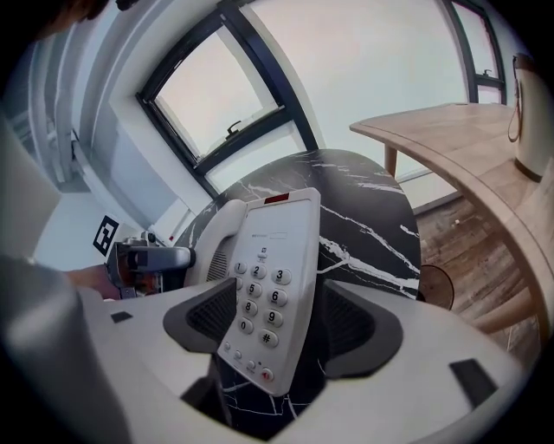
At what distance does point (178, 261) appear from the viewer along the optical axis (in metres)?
0.122

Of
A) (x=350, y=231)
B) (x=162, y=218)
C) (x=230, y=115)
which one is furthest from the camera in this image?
(x=230, y=115)

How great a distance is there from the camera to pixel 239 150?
0.886 m

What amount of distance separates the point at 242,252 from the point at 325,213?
5.55 inches

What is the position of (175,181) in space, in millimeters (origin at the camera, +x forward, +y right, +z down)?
(807, -754, -277)

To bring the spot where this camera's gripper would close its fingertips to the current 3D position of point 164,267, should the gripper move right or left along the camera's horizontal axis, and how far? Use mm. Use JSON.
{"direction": "left", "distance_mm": 117}

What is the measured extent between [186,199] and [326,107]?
115.8 centimetres

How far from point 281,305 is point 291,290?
15 mm

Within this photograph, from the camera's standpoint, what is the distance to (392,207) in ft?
0.481

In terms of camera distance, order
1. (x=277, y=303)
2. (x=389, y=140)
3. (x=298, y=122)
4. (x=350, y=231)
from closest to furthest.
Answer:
1. (x=277, y=303)
2. (x=350, y=231)
3. (x=389, y=140)
4. (x=298, y=122)

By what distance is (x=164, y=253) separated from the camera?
0.115 m

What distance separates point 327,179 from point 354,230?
0.487 feet

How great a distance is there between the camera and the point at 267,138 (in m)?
0.817

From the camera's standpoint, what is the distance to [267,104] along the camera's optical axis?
683 millimetres

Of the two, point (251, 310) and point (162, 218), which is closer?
point (251, 310)

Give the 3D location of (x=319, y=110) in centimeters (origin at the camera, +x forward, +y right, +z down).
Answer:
(67.3, 27.1, -69.2)

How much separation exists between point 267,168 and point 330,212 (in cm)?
42.7

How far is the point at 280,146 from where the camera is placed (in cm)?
85.5

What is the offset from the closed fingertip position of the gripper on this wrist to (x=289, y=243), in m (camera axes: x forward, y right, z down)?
(0.018, 0.019, -0.030)

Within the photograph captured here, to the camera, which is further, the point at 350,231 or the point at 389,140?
the point at 389,140

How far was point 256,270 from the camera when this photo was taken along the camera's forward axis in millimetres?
128

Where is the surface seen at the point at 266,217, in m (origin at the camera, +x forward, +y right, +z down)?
(0.161, -0.014, -0.002)

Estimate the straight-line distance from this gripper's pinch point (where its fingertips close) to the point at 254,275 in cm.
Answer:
2.7

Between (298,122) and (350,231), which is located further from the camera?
(298,122)

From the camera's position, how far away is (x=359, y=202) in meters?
0.185

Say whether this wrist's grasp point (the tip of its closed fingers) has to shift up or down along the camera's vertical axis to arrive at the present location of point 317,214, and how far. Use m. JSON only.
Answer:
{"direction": "up", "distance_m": 0.058}

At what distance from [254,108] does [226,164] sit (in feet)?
1.529
